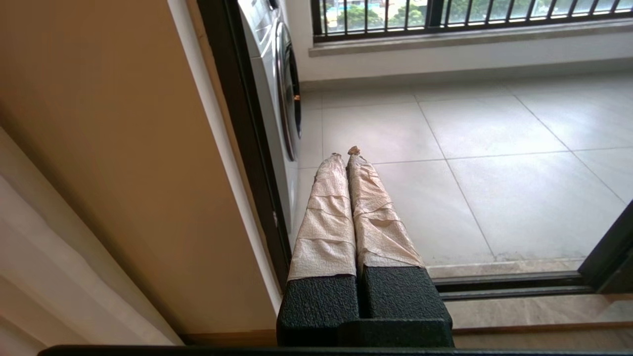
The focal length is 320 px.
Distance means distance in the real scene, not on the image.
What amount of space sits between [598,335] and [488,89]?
1740 millimetres

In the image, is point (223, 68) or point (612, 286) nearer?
point (223, 68)

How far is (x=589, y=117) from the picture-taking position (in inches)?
72.93

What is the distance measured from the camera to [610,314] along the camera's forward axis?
0.93m

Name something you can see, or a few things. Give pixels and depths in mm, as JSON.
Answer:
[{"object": "floor track", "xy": [509, 287], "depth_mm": 1024}]

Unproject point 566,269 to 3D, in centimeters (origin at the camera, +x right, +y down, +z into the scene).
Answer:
(84.4, 28.6, 108.7)

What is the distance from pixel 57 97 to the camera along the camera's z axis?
0.44 metres

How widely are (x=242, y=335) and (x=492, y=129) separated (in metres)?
1.68

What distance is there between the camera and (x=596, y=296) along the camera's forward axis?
98.0 centimetres

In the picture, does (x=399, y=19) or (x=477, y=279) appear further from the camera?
(x=399, y=19)

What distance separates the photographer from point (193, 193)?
56.4cm

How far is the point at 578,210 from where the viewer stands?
4.328 ft

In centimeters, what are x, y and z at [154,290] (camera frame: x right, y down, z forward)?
(-42.8, 27.2, 82.4)

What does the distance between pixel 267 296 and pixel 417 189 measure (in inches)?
36.57

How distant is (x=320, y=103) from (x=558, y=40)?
1.69 metres

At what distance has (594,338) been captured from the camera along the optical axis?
0.90 metres

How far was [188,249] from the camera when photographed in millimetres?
690

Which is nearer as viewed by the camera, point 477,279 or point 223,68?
point 223,68
